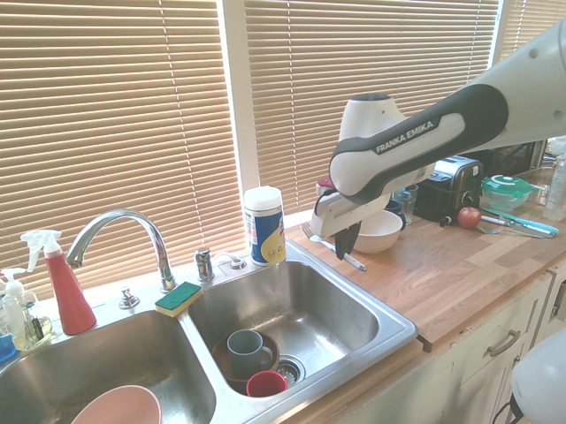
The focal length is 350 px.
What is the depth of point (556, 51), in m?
0.327
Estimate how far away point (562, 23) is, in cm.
33.2
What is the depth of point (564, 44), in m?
0.322
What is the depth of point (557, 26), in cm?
33.6
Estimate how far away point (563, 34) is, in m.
0.325
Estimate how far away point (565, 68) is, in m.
0.322
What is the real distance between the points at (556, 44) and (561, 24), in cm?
2.4
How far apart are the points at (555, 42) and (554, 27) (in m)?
0.023
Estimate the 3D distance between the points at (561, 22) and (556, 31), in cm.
1.2
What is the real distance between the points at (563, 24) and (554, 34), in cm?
1.1
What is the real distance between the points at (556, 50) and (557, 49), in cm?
0.2
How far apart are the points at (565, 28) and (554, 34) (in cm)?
0.9
